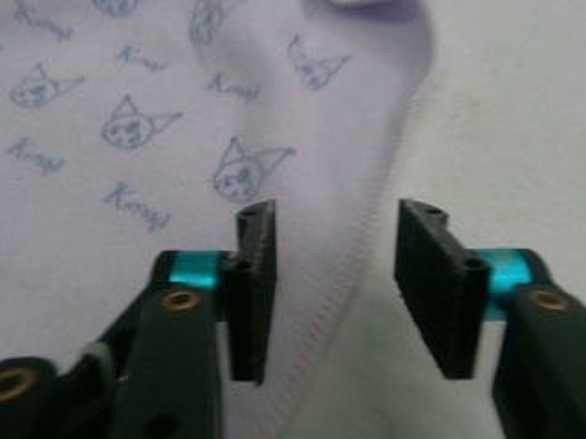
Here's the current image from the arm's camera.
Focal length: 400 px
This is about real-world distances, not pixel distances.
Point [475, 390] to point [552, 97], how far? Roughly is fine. I'd say 0.11 metres.
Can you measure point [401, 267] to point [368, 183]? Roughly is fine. Looks like 0.04 metres.
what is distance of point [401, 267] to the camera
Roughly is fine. Looks like 0.10 metres.
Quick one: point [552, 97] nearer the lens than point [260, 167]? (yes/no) no
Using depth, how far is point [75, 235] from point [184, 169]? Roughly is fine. About 0.04 metres, straight-line.
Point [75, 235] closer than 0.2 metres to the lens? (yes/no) yes
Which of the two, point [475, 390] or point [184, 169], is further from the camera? That would be point [184, 169].
